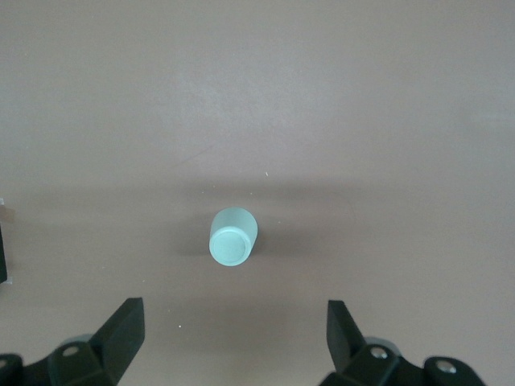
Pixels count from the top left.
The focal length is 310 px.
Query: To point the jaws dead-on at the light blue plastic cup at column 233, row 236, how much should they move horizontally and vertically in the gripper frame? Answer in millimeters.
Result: 21 left / 27 down
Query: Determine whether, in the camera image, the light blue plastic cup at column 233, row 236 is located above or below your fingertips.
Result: above
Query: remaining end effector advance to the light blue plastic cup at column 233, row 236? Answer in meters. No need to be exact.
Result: 0.25
